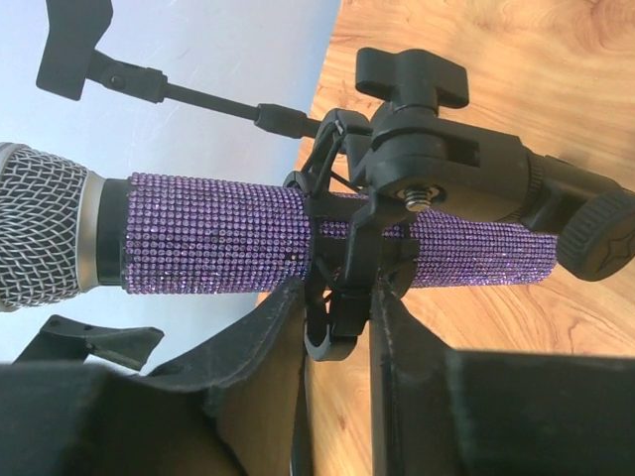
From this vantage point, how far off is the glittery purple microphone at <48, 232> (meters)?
0.115
